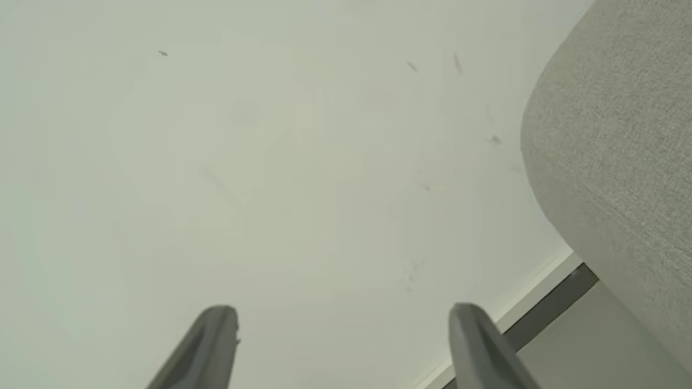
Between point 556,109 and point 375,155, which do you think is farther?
point 375,155

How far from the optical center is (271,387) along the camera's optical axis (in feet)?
2.446

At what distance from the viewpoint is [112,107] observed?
60.2 cm

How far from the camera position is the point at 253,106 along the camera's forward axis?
0.603 m

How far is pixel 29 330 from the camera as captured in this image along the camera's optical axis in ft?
2.296

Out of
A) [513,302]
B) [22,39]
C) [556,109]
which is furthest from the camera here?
[513,302]

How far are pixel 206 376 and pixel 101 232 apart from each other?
2.050ft

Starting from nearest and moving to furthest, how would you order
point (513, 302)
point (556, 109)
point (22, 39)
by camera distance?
1. point (556, 109)
2. point (22, 39)
3. point (513, 302)

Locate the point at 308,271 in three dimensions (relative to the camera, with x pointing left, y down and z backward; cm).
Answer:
(4.8, 9.6, -67.7)

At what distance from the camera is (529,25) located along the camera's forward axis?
0.581 metres

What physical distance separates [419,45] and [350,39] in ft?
0.231

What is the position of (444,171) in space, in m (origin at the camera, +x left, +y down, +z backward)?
(-0.113, -0.026, -0.635)

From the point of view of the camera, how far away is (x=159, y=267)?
671 mm

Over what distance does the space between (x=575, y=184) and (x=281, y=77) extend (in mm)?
338

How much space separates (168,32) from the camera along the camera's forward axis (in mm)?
577

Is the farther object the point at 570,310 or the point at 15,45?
the point at 570,310

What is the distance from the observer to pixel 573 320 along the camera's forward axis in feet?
2.289

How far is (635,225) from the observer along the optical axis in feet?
0.955

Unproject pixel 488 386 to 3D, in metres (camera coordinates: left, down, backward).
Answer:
(-0.024, 0.031, -0.084)

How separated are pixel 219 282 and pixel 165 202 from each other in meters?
0.119

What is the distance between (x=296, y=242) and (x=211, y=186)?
118 mm

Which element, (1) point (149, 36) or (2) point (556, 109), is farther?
(1) point (149, 36)

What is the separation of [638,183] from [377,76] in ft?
1.137
